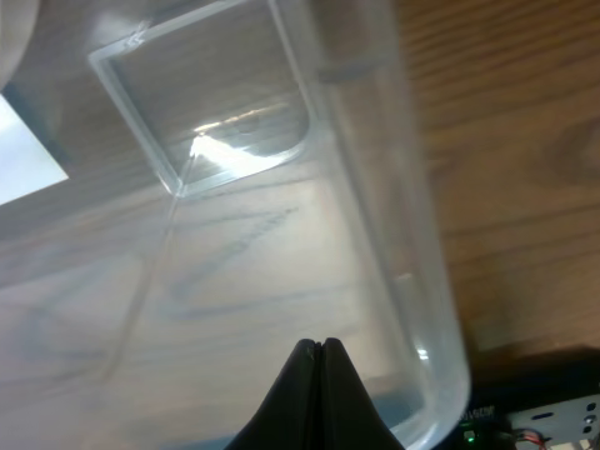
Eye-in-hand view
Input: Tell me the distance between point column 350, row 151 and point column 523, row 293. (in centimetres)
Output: Looks like 15.6 cm.
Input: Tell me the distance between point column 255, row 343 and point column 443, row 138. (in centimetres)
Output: Looks like 17.7 cm.
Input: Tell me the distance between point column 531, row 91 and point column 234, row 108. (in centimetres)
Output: Looks like 13.5 cm.
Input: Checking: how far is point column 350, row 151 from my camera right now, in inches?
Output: Looks like 7.6 in.
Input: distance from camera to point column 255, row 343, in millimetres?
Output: Roughly 274 mm.
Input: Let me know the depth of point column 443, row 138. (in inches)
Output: Close to 7.5 in.
